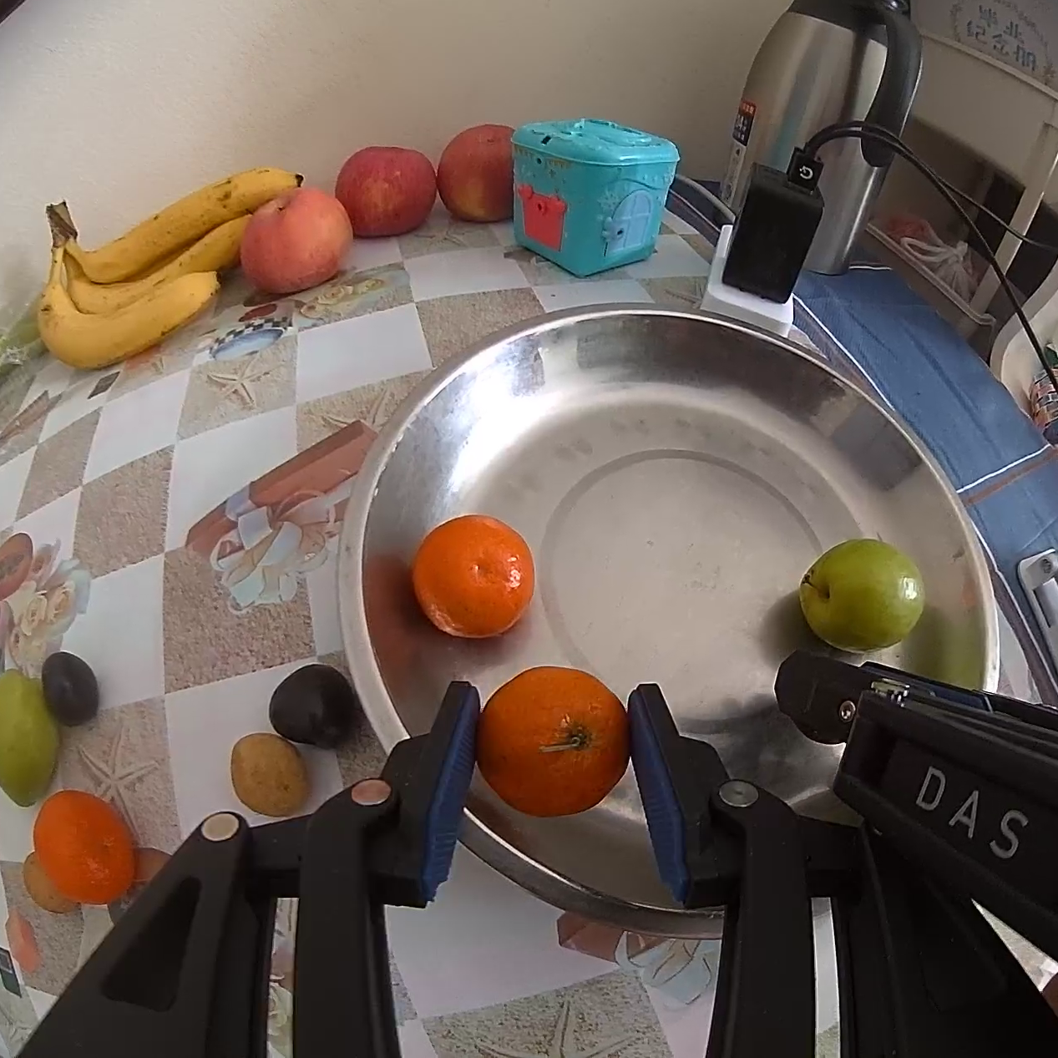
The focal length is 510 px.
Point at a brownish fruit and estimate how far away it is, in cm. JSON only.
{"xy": [269, 771], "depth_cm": 11.8}
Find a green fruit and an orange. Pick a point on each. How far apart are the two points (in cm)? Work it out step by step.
Green fruit: at (863, 593), depth ≈ 14.0 cm
Orange: at (473, 574), depth ≈ 14.1 cm
Offset in the image plane ≈ 12.0 cm
Depth offset = 14.1 − 14.0 = 0.1 cm
Straight-line distance = √(offset in the image plane² + depth offset²) = √(12.0² + 0.1²) = 12.0 cm
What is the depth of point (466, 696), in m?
0.11
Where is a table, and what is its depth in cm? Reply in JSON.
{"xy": [120, 507], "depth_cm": 17.7}
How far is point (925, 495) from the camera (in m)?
0.17
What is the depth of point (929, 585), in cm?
16.6
